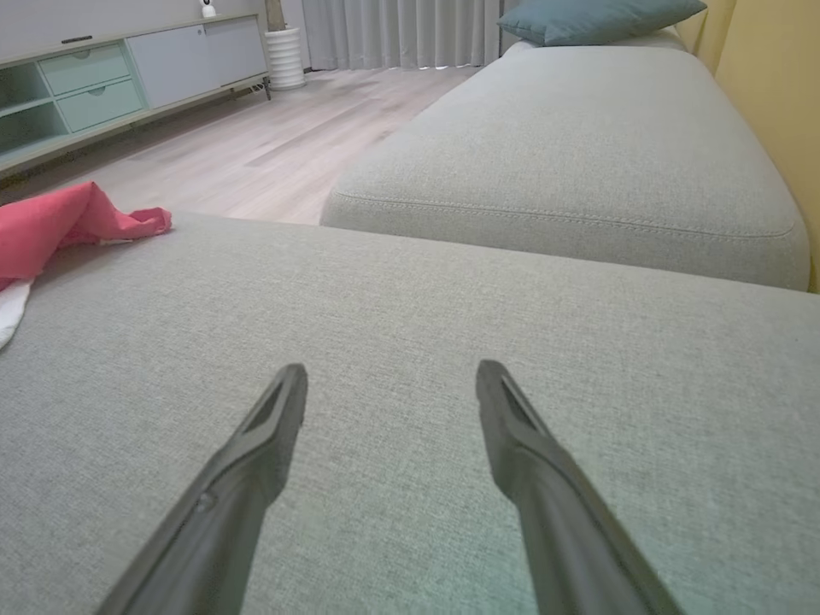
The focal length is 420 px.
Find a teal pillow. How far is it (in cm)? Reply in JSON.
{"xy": [549, 22], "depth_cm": 121.0}
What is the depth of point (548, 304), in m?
0.253
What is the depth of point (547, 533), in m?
0.067
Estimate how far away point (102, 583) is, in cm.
15.0
